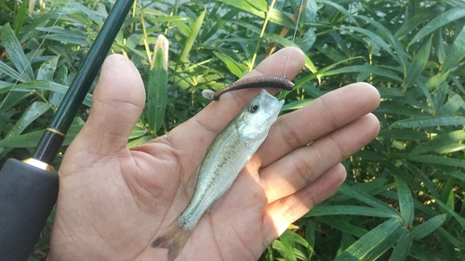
does the surface at (24, 68) sit further than 20 centimeters away from the lens
A. Yes B. No
A.
Depth to the dark soft plastic lure at (252, 84), please.
A. 74.7 centimeters B. 38.0 centimeters
B.
Please verify whether the lens is less than 24 centimeters from the green leaf at (158, 84).
A. No B. Yes
A.
Is the surface at (107, 76) less than 27 centimeters out from the lens?
A. No B. Yes
A.
How far is the surface at (203, 141) from me, looking through this camera?
A. 39.3 centimeters B. 25.6 centimeters
A.
What's the camera's distance to the surface at (156, 119)?
A. 41.1 centimeters B. 86.8 centimeters
A.
What's the as-the-crow-flies distance from the surface at (24, 68) to the green leaf at (158, 84)?
A. 14.7 centimeters B. 51.7 centimeters C. 27.6 centimeters D. 7.8 centimeters
D.
